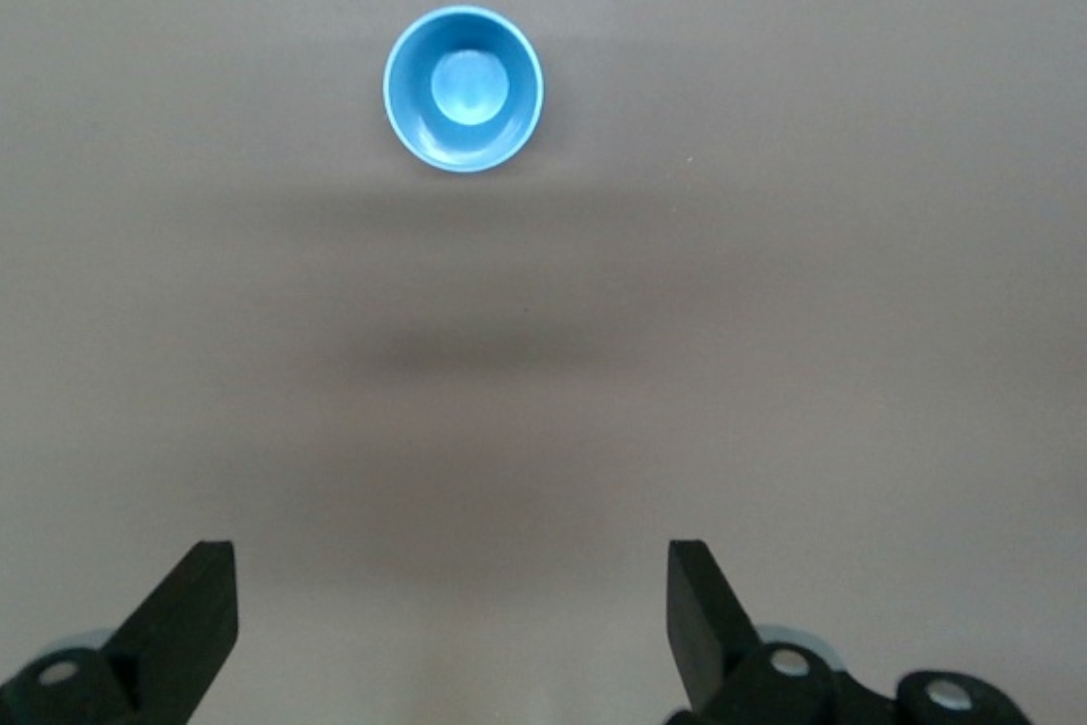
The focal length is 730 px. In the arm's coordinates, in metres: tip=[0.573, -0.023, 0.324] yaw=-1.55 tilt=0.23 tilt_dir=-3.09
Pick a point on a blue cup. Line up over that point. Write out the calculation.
Blue cup: at (463, 72)
Going straight down, the gripper lands at: (478, 217)
Gap right in the picture ≈ -0.007 m
Gap up in the picture ≈ 0.092 m
Picture right, in the arm's axes = (cos(yaw), sin(yaw)) = (cos(-1.55), sin(-1.55)) = (0.021, -1.000)
Picture up, in the arm's axes = (-sin(yaw), cos(yaw)) = (1.000, 0.021)
Move = gap right × picture right + gap up × picture up = -0.007 × (0.021, -1.000) + 0.092 × (1.000, 0.021) = (0.092, 0.009) m
Goal = tip + move = (0.573, -0.023) + (0.092, 0.009) = (0.665, -0.014) m
Distance to move = √(0.092² + 0.009²) = 0.092 m
Already lined up (within 0.02 m)? 0.092 ≥ 0.02, so no
